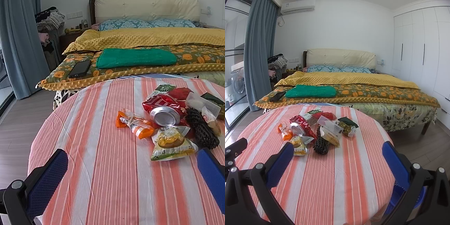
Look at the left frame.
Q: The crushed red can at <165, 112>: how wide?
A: 0.064 m
